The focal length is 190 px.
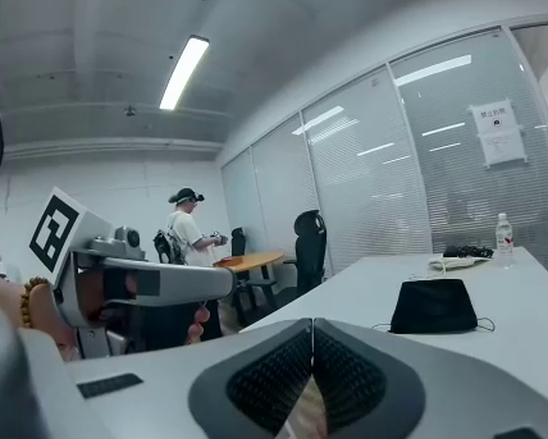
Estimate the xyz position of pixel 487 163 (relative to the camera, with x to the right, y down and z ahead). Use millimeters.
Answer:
(1502, -442, 855)

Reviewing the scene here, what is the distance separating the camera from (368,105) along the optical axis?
1.542 m

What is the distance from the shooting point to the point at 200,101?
312.0 cm

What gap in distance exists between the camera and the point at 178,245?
1862 millimetres

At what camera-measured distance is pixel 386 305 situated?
1.808 feet

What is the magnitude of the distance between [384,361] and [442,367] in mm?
20

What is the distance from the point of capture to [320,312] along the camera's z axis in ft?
2.080

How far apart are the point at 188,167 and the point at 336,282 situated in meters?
3.625

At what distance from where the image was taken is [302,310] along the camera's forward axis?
0.693 meters

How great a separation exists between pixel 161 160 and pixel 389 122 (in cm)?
366.3

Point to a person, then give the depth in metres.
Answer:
(188, 231), 1.831 metres

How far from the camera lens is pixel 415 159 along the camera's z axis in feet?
4.223

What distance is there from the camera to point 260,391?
2.43 inches

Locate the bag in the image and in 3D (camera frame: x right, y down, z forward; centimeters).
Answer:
[434,305], at (48.0, 26.6, 43.0)

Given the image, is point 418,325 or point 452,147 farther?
point 452,147

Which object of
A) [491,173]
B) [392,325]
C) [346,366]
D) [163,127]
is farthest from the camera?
[163,127]

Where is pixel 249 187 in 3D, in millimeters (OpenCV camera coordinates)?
(-406, -513, 3138)

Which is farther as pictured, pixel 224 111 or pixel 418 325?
pixel 224 111

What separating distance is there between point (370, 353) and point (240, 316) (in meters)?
2.401
